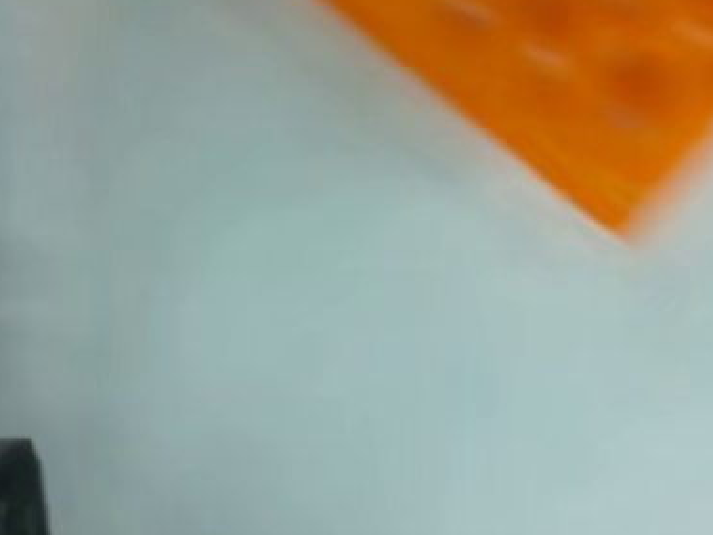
Please report the distance between the lens and the spot at pixel (408,329). (in mm)
Answer: 396
Please report the distance between the lens and the spot at pixel (566,289). (in mm)
Answer: 391
Please report the distance between the lens and the spot at pixel (476,209). (in mm)
Answer: 400
Please report the distance between the lens and the spot at pixel (176,52). (in mm)
Answer: 425
